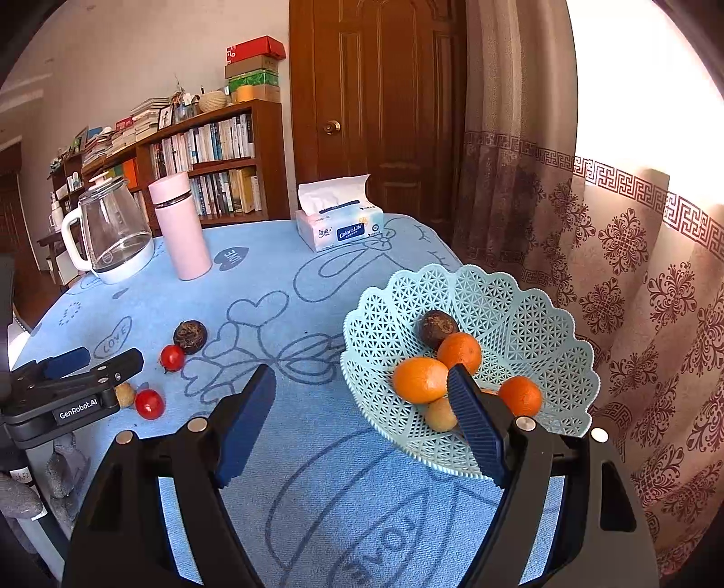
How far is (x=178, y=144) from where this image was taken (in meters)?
1.036

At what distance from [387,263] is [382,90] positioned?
40.83 inches

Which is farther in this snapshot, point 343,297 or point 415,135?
point 415,135

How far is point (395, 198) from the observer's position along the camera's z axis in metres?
1.241

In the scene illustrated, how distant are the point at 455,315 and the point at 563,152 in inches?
27.59

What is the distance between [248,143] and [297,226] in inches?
32.93

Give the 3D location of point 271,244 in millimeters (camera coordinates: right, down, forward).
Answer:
(-148, -87, 450)

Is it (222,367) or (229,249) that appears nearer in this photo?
(222,367)

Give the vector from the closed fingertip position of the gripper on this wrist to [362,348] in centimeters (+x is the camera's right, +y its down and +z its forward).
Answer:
(0.1, 0.5, 8.8)

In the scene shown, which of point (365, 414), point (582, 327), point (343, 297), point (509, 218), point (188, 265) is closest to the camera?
point (365, 414)

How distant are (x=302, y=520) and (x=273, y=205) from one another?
123.5 cm

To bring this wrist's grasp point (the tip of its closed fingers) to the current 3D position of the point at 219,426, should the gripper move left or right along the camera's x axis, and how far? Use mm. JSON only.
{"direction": "left", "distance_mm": 44}

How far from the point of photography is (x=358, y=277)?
1.176ft

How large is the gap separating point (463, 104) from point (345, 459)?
1314 millimetres

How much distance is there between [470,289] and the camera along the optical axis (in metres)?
0.276

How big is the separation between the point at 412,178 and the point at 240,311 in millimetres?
1102

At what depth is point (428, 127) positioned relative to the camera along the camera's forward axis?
1.035 meters

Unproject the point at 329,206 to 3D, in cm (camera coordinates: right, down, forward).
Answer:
(-4.9, -14.6, 43.5)

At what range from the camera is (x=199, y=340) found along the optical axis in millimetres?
256

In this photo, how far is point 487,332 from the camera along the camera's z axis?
0.858ft

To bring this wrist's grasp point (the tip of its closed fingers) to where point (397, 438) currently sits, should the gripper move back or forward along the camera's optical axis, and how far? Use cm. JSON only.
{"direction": "forward", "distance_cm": 2.0}

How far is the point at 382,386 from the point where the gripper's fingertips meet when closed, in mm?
87

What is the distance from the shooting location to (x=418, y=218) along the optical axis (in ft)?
4.162

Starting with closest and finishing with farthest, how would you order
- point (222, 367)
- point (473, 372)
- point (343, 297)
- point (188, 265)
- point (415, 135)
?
point (473, 372) < point (222, 367) < point (343, 297) < point (188, 265) < point (415, 135)

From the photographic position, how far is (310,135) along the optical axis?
1.127 m

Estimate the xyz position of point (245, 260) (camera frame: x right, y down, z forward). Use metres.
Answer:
(-0.179, -0.057, 0.410)

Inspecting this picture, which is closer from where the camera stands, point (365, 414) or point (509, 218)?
point (365, 414)
